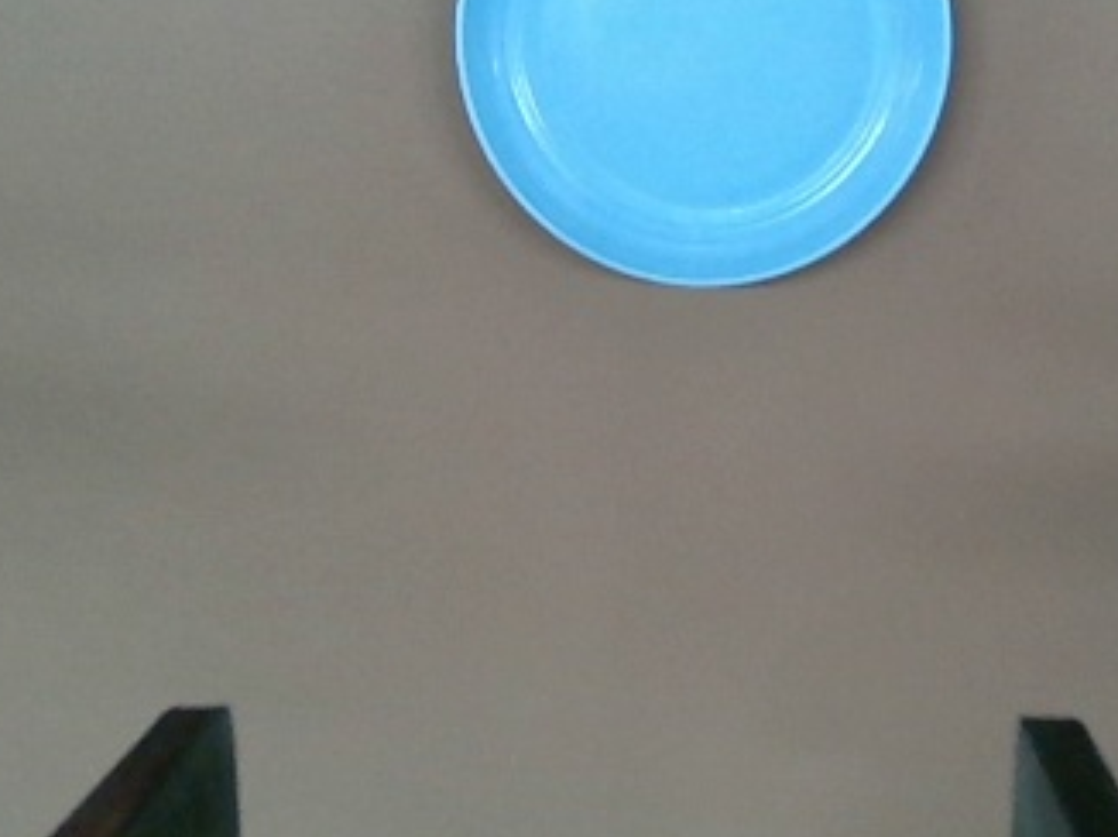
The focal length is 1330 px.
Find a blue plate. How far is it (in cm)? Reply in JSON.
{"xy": [704, 18], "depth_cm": 54.8}
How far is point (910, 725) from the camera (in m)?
0.61
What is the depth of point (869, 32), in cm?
54.4
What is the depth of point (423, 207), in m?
0.58
